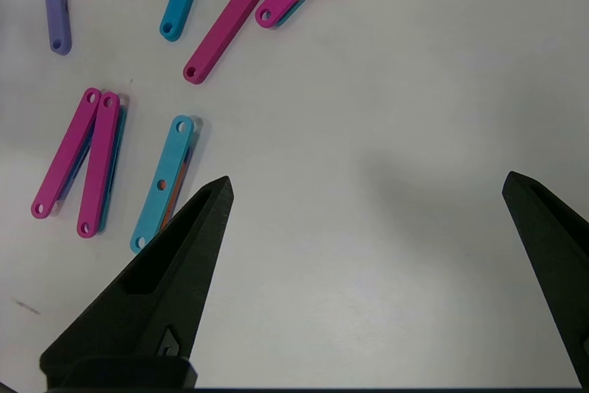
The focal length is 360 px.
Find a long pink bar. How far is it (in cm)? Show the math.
Location: (109, 104)
Endpoints: (86, 237), (111, 92)
Span in pixels = √((111 - 86)² + (237 - 92)²) = 147 px
Real span ≈ 12.8 cm
Distance = focal length × real span / span in pixels = 360 × 12.8 / 147 = 31.3 cm
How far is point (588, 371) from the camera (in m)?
0.080
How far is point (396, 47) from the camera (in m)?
0.263
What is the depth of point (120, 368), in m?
0.060
